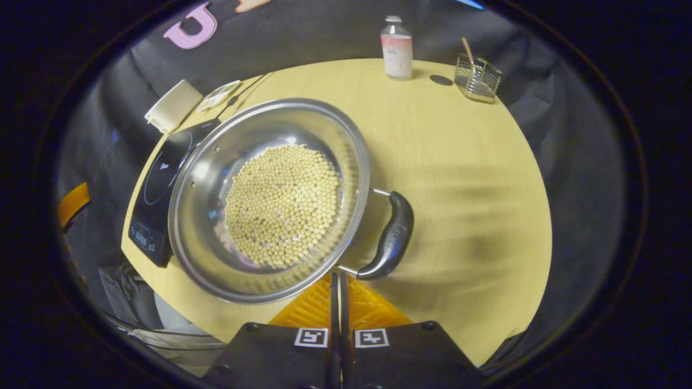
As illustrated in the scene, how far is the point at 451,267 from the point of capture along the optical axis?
0.179 meters

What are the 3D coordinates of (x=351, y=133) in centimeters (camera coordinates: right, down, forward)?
(0.6, -6.8, 17.7)

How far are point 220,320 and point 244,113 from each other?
36.3cm

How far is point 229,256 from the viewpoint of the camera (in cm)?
20.7

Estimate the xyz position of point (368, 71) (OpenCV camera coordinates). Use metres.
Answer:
(0.060, -0.359, 0.387)

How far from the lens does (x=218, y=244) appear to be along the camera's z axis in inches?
8.53

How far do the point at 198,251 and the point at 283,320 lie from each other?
8.11 inches

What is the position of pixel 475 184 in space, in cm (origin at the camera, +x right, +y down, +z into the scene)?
(18.0, -1.7, 21.7)

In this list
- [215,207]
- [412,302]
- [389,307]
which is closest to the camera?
[389,307]

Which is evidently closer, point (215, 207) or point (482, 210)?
point (482, 210)

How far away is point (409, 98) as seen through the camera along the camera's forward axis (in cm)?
31.5

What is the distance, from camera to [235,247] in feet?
0.718

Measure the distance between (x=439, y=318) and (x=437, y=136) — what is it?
29.0cm

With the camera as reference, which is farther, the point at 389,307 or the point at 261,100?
the point at 261,100

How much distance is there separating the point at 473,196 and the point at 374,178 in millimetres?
139

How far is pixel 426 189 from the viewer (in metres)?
0.228

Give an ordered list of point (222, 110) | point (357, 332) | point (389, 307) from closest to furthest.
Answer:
point (357, 332), point (389, 307), point (222, 110)

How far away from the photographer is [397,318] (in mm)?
78

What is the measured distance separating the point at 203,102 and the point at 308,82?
0.415 meters

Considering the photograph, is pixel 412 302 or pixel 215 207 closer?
pixel 412 302

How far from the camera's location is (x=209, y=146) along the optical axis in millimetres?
235

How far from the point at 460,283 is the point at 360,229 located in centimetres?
14.6

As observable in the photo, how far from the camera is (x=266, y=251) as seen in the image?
0.693 feet
